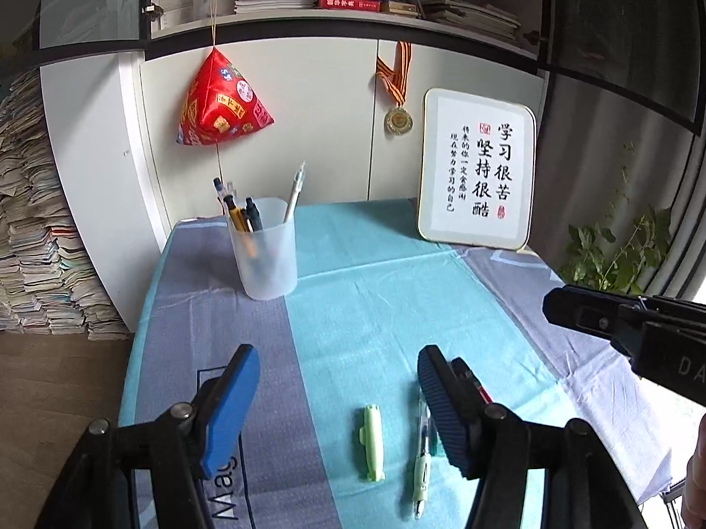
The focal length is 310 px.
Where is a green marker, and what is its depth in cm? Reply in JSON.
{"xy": [370, 436], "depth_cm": 21.4}
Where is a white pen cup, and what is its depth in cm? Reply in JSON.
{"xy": [265, 254], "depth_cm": 30.6}
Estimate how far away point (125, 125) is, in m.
0.452
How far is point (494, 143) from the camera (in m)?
0.398
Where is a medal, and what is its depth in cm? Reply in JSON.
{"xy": [397, 121], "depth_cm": 63.8}
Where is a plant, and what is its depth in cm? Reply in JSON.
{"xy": [605, 265], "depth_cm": 48.5}
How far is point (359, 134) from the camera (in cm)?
65.4
